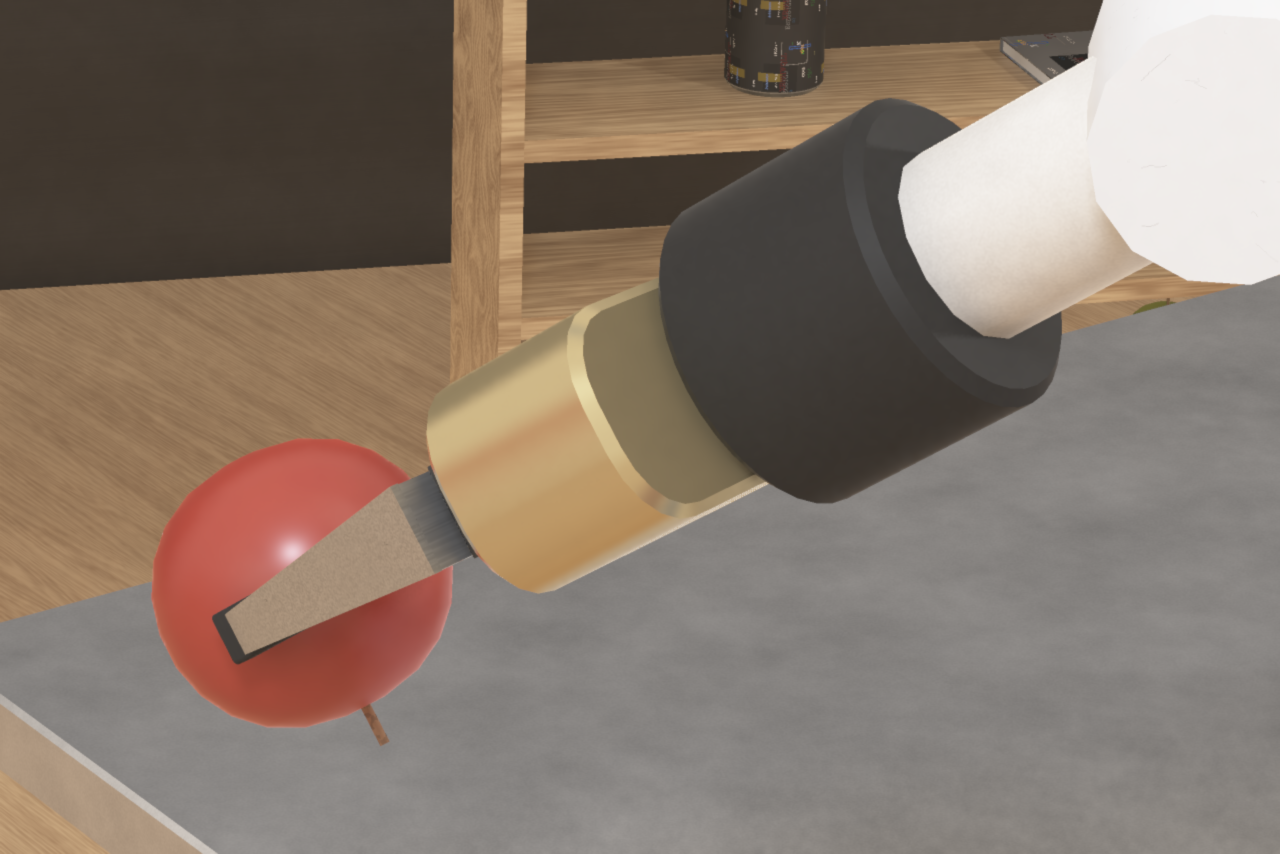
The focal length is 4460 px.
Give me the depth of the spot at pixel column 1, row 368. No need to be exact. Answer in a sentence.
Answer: The distance between the lens and the spot at pixel column 1, row 368 is 3.9 metres.
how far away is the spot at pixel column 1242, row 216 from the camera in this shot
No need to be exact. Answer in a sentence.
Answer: Along the camera's viewing axis, the spot at pixel column 1242, row 216 is 0.9 metres out.
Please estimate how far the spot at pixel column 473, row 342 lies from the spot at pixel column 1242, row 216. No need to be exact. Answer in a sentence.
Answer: In the real scene, the spot at pixel column 473, row 342 and the spot at pixel column 1242, row 216 are separated by 2.5 metres, point to point.
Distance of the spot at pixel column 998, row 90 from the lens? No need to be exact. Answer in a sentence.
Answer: The distance from the camera to the spot at pixel column 998, row 90 is 3.3 metres.
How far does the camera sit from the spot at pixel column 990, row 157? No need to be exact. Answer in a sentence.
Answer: The distance between the lens and the spot at pixel column 990, row 157 is 0.9 metres.
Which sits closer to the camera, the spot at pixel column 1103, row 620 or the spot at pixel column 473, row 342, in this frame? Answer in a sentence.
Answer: Checking the spot at pixel column 1103, row 620 against the spot at pixel column 473, row 342, the one with less depth is the spot at pixel column 1103, row 620.
